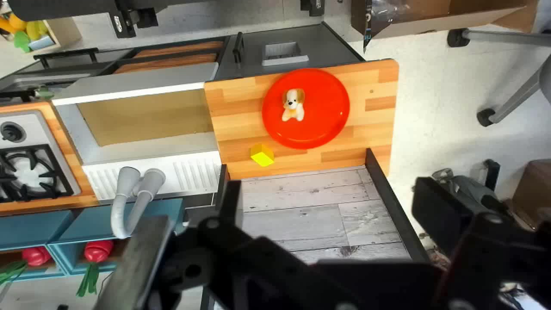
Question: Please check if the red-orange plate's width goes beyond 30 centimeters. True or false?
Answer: False

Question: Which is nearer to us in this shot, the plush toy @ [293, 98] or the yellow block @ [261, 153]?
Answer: The plush toy

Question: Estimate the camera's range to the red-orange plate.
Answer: About 68.2 centimeters

